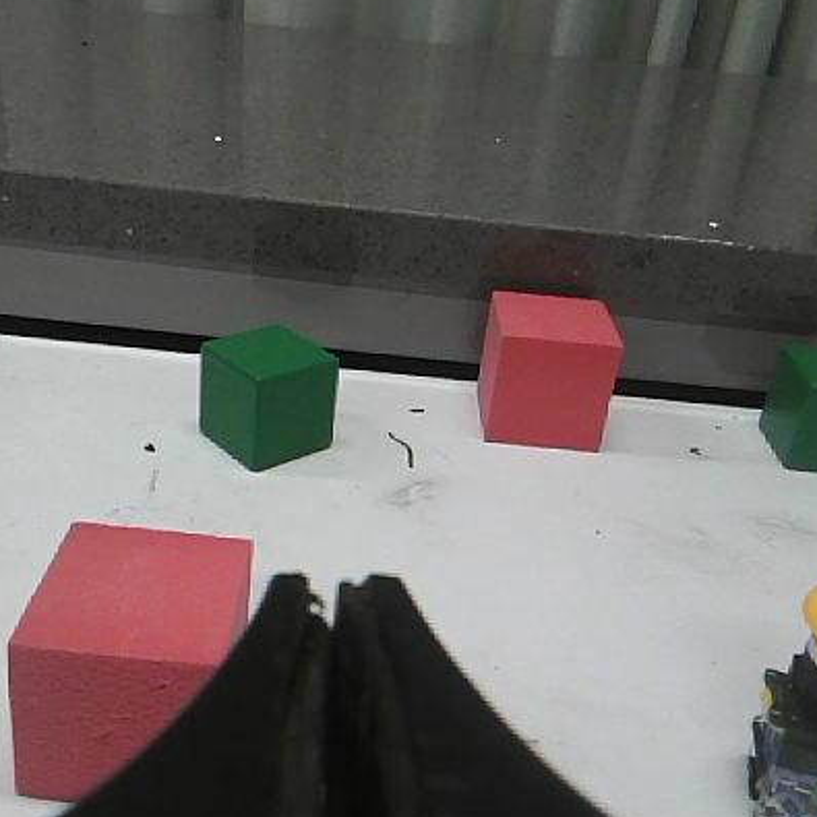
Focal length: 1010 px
Question: Which side of the frame, right or left, holds the pink cube near (549,369)? Format: JSON
Answer: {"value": "right"}

Question: Starting from the middle of the photo, should the arm slide left or right to touch the pink cube near (549,369)? Format: JSON
Answer: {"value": "right"}

